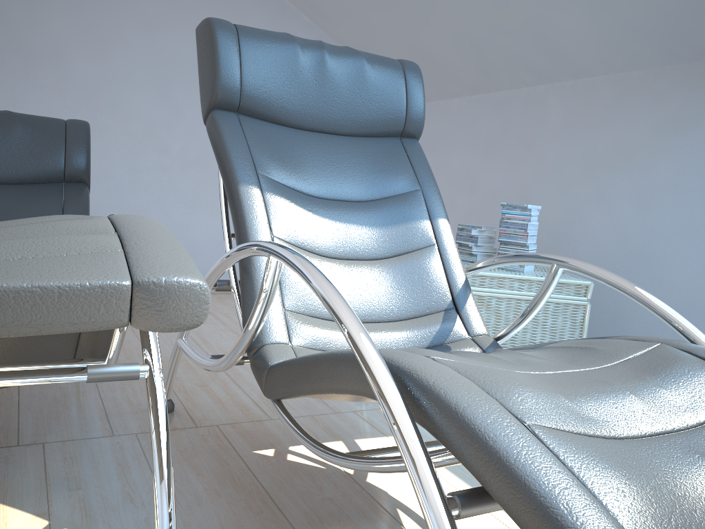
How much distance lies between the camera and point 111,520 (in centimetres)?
138

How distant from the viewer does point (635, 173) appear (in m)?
3.00

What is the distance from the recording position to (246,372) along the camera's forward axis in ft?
8.37

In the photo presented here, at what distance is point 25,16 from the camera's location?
3.52 m

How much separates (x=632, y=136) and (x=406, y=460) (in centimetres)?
277

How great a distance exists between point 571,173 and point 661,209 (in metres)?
0.59

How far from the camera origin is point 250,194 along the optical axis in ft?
5.16

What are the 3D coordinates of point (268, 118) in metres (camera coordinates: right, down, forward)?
(-0.25, -0.43, 1.80)

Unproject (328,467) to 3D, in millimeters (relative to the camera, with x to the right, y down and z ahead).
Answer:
(-68, 578, 1741)

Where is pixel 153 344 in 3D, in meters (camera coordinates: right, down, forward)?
(-0.38, 0.15, 1.15)

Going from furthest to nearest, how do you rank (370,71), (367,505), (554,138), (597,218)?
(554,138) > (597,218) > (370,71) > (367,505)

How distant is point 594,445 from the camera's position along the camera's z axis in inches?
30.2

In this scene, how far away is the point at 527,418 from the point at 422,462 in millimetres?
147

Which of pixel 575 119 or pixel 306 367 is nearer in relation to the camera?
pixel 306 367

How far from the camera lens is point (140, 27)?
3813mm

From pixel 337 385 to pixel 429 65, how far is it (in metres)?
3.43

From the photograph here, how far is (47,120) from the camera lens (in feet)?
6.93

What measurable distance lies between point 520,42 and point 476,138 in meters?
0.86

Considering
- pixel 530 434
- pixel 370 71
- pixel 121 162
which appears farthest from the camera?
pixel 121 162

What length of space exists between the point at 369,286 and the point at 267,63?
0.72 metres

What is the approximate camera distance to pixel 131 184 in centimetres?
392

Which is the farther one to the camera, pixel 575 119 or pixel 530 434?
pixel 575 119

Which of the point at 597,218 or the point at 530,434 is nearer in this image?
the point at 530,434
